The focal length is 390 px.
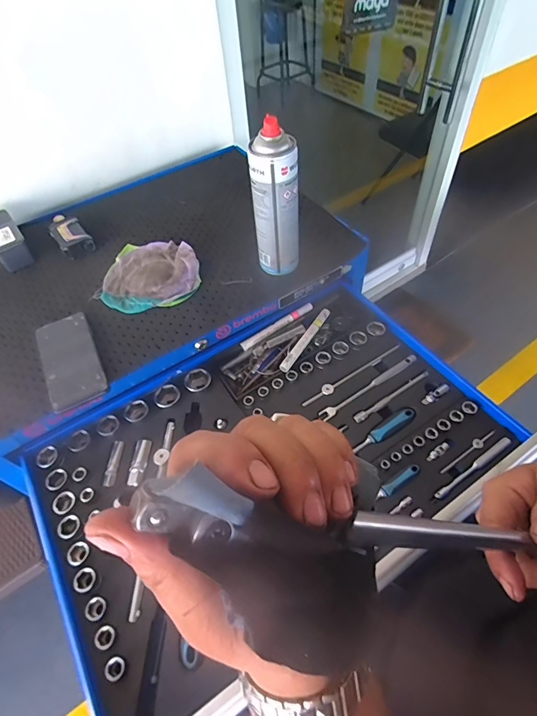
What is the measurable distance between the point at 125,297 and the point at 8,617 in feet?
3.971

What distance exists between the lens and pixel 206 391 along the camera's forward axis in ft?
1.988

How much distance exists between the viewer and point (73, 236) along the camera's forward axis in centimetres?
69.1

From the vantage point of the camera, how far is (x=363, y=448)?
0.538 m

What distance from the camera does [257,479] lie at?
0.144 m

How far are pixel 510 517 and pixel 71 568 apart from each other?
0.465 meters

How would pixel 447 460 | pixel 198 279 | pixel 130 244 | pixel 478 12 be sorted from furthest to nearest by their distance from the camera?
1. pixel 478 12
2. pixel 130 244
3. pixel 198 279
4. pixel 447 460

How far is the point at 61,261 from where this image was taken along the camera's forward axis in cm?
69.1

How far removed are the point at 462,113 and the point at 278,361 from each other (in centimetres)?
119.3

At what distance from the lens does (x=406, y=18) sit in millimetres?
2075

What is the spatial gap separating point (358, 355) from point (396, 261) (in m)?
1.377

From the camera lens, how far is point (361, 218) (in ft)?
7.005

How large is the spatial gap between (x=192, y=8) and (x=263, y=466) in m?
0.949

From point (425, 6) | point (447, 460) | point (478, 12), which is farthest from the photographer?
point (425, 6)

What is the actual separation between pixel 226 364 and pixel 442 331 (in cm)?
153.1

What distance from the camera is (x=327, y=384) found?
0.600 meters

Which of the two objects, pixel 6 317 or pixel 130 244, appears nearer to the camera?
pixel 6 317

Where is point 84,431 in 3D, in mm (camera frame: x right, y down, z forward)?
(-266, 107, 568)

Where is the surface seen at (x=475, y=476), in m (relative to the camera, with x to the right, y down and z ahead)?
(0.266, 0.153, 0.505)

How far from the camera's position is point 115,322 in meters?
0.599

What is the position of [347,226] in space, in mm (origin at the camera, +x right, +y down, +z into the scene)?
(141, -233, 696)

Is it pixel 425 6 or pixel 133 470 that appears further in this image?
pixel 425 6

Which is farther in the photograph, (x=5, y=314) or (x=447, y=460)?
(x=5, y=314)
